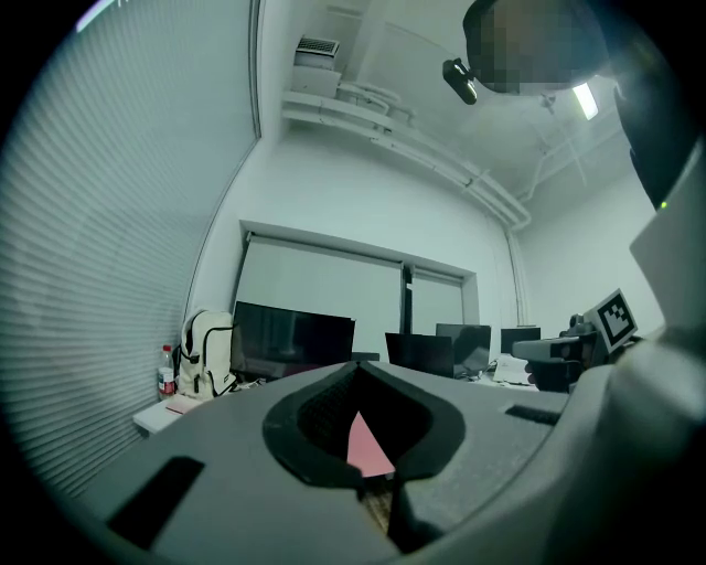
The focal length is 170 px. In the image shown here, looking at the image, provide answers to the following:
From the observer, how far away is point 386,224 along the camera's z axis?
1.348 metres

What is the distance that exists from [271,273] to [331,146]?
1.388 metres

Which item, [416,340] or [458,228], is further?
[458,228]

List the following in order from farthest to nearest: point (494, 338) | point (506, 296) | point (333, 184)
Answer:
1. point (506, 296)
2. point (494, 338)
3. point (333, 184)

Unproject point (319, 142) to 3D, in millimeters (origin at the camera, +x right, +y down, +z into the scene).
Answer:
(-350, -1405, 1383)

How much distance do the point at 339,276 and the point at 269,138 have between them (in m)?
1.291

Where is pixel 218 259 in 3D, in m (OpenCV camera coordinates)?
(-0.811, -0.132, 0.840)

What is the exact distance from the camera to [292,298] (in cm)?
115.1

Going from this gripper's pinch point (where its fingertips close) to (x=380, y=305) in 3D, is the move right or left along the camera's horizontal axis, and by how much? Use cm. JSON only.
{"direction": "right", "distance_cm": 20.1}

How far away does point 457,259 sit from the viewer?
5.011 ft

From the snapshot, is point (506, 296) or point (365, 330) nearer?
point (365, 330)

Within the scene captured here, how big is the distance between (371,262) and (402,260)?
29.3 centimetres

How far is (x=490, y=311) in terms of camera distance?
60.69 inches

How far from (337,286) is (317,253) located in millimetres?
302

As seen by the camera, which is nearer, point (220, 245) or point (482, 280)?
point (220, 245)

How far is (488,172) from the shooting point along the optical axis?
4.583ft

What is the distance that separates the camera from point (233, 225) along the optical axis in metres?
0.933

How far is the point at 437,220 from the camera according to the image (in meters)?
1.571

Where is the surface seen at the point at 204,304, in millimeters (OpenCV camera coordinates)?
(-818, 122, 732)

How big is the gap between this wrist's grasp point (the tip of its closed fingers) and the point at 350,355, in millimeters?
798

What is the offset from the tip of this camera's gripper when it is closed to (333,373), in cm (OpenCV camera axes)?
(-2.0, 0.2, -1.7)

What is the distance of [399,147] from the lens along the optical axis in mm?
1314

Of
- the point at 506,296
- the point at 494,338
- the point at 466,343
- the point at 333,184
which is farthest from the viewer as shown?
the point at 506,296

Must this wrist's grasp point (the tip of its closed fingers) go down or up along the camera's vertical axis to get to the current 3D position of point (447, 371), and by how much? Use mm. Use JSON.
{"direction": "down", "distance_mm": 350}

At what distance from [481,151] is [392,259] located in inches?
85.46

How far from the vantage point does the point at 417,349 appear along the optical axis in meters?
0.749

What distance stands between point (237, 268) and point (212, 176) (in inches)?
27.44
